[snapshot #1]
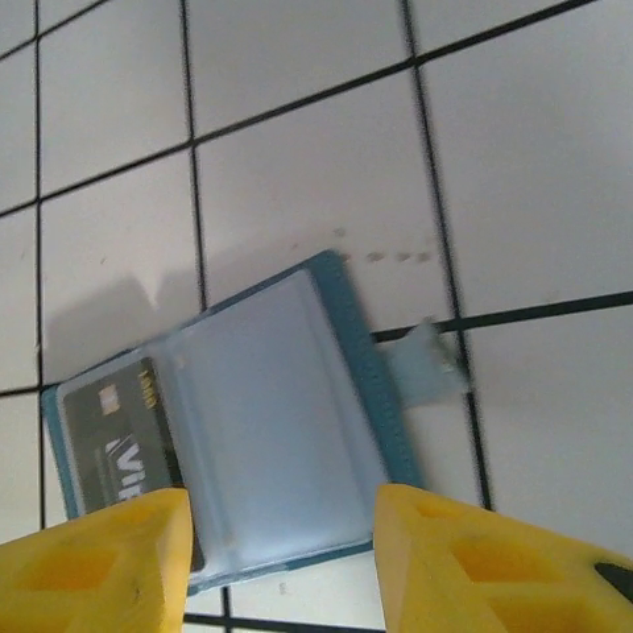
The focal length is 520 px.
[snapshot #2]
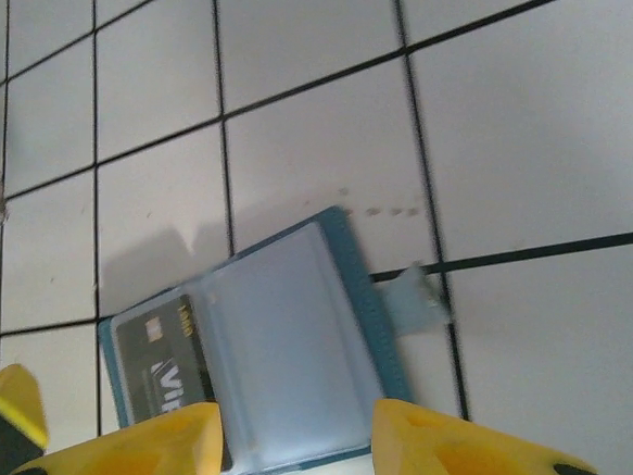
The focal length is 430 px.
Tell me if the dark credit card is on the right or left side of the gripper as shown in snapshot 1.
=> left
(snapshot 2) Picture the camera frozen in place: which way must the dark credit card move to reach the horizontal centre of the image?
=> right
